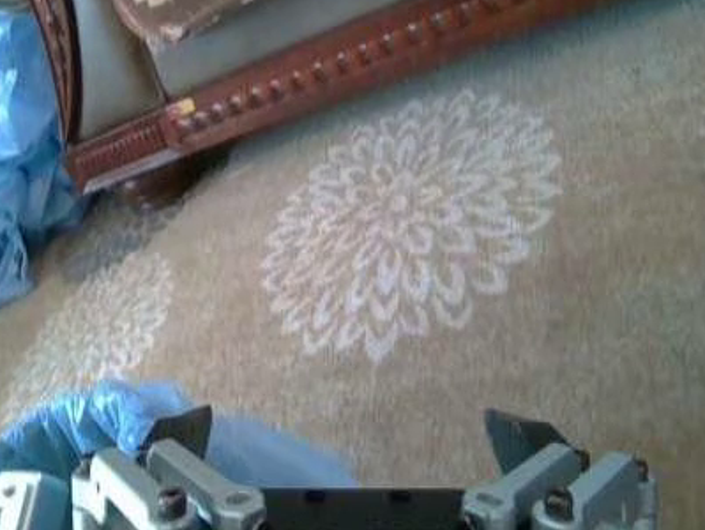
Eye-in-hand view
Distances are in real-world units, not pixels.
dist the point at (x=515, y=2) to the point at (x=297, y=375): 19.7 inches
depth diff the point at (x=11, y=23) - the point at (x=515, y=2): 12.1 inches
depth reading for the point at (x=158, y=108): 40.2 inches
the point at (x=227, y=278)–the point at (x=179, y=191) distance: 12.7 inches
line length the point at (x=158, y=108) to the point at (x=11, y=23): 16.1 inches
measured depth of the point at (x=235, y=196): 42.1 inches
